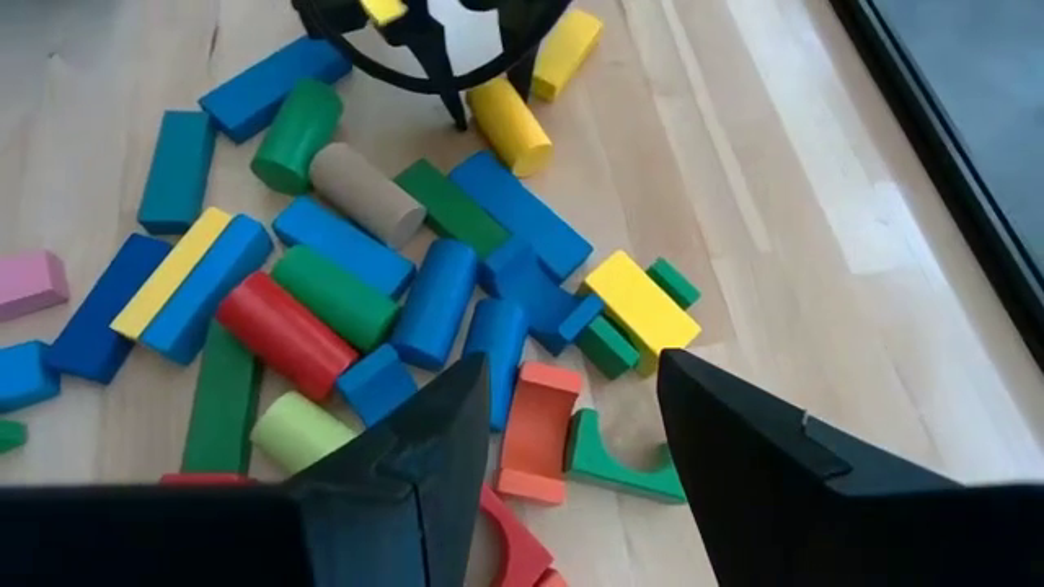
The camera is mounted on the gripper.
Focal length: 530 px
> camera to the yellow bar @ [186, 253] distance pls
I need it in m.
It's 0.256 m away.
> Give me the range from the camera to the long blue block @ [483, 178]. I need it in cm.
About 30.9 cm from the camera.
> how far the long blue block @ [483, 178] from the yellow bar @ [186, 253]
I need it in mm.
Around 158 mm, point to point.
